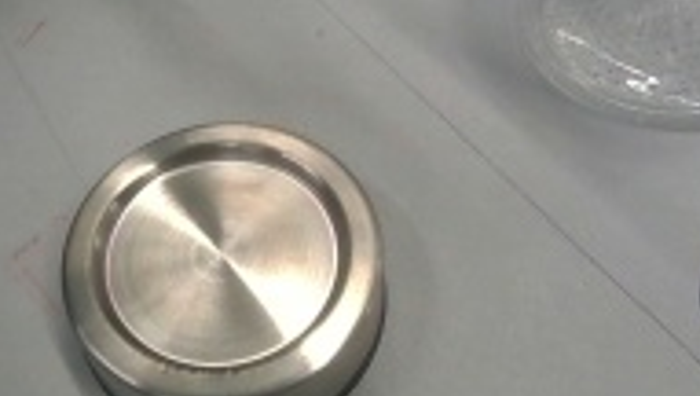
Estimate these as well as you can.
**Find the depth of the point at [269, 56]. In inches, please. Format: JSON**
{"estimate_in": 9.2}

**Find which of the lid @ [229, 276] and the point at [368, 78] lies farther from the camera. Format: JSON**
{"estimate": "point at [368, 78]"}

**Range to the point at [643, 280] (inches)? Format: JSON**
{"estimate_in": 7.7}

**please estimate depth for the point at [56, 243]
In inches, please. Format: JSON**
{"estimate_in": 7.8}

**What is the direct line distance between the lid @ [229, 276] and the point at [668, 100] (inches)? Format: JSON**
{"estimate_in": 5.0}

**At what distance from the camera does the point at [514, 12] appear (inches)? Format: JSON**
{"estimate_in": 9.6}

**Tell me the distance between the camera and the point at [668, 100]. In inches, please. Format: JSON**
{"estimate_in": 8.7}

